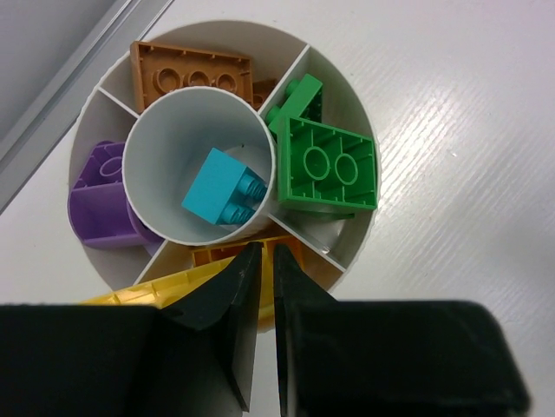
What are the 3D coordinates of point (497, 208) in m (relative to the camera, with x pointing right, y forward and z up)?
(0.151, 0.225, -0.001)

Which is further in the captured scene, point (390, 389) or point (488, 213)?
point (488, 213)

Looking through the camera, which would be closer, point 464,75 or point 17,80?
point 464,75

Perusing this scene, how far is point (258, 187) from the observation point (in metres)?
0.163

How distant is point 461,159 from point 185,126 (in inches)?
7.39

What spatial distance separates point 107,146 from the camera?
0.168m

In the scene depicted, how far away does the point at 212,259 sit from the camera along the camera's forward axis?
165 millimetres

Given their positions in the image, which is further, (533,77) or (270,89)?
(533,77)

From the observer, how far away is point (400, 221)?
23.2 cm

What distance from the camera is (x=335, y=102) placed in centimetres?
16.0

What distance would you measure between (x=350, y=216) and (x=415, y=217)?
0.096 metres

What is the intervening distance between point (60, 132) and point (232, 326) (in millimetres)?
285

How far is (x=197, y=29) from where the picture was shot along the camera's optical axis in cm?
16.0

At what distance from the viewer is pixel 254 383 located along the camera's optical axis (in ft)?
0.777

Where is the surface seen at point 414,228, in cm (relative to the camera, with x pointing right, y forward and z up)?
(9.5, 23.1, -1.4)

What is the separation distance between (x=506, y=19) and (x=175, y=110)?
243mm

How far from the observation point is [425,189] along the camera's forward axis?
0.231 m

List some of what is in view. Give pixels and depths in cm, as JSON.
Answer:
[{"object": "round white dish", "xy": [347, 95], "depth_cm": 15.2}, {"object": "yellow brick", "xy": [147, 291], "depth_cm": 14.2}, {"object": "purple brick", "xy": [104, 195], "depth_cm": 15.1}, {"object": "teal brick", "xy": [220, 191], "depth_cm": 15.3}, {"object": "orange plate", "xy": [186, 74], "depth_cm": 16.9}]
